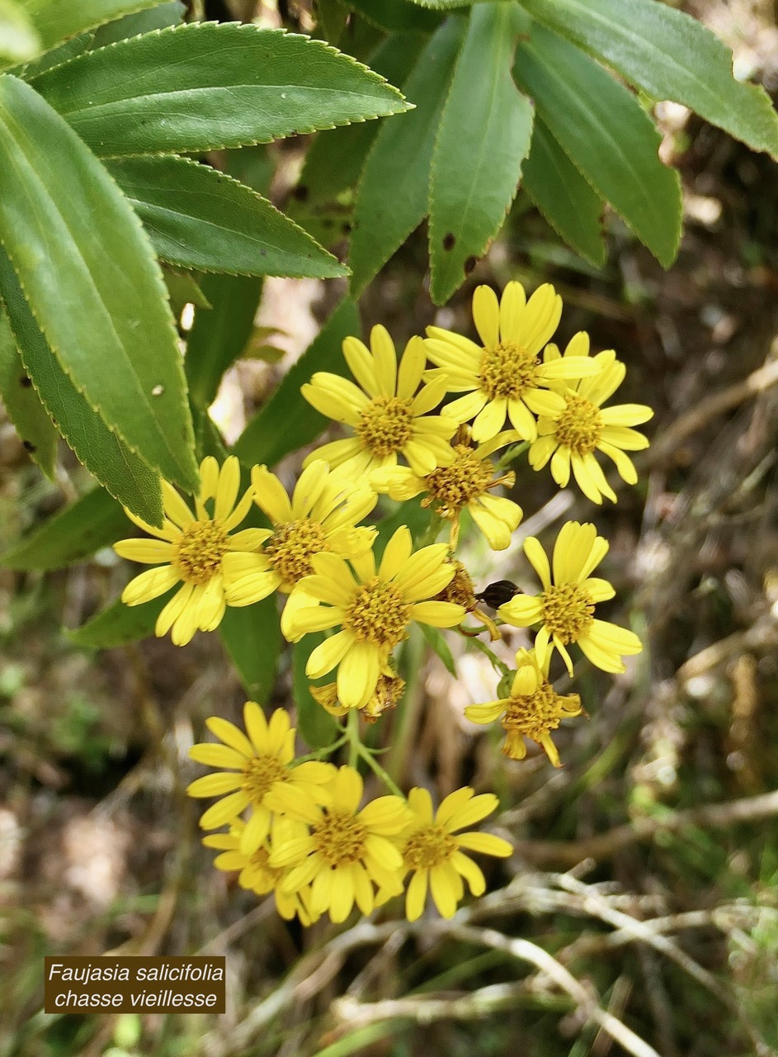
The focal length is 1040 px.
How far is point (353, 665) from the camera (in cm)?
11.9
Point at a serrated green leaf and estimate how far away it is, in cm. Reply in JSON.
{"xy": [212, 89], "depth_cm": 11.2}
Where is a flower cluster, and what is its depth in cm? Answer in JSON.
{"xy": [395, 589], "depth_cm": 12.0}
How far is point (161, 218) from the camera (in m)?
0.118
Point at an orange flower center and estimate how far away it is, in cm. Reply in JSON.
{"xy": [200, 551], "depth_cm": 12.6}
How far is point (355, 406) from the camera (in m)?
0.130
